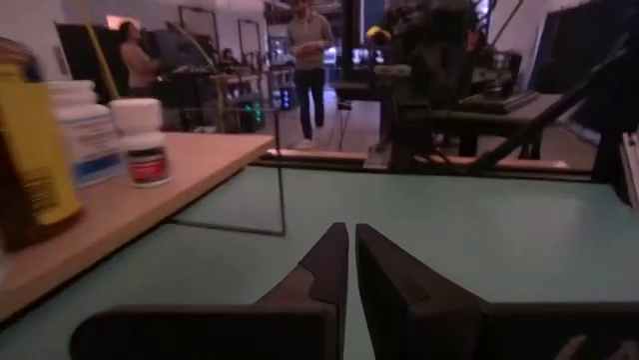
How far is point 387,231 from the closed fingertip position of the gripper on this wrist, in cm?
39.4

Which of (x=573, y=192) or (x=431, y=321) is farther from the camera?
(x=573, y=192)

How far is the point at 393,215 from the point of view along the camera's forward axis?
1.757 ft

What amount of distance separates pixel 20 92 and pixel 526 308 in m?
0.236

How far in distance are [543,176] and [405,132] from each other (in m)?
0.292

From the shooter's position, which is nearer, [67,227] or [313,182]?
[67,227]

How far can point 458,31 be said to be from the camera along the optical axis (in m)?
0.401

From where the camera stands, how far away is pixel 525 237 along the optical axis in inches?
17.99

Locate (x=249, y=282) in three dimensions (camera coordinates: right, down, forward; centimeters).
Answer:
(-8.9, 12.1, 39.3)

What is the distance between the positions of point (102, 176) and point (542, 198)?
0.649 meters

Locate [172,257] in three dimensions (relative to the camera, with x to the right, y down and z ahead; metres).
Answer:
(-0.208, 0.103, 0.446)

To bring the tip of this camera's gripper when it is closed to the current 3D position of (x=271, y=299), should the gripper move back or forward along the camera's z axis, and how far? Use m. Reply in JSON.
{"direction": "back", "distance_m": 0.049}

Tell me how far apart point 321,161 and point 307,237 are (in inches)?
12.74

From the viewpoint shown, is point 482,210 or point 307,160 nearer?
point 482,210

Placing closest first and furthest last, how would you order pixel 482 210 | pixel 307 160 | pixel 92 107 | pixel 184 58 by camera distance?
1. pixel 92 107
2. pixel 482 210
3. pixel 307 160
4. pixel 184 58

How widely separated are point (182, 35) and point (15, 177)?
4417 millimetres

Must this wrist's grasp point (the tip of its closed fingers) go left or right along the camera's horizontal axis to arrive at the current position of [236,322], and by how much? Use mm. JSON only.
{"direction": "left", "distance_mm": 20}

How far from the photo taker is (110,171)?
0.958ft

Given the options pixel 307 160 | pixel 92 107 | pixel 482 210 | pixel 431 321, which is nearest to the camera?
pixel 431 321

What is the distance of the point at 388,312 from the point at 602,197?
68.8cm

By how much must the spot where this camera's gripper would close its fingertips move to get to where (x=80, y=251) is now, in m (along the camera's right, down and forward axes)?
(-0.153, 0.021, 0.080)

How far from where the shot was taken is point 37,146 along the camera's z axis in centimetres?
17.8

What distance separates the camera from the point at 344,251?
84 mm

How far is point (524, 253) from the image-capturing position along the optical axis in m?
0.424

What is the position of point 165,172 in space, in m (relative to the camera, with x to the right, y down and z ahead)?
(-0.138, -0.009, 0.284)

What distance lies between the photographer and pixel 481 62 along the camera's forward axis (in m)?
0.413

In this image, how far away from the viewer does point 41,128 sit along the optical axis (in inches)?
7.19
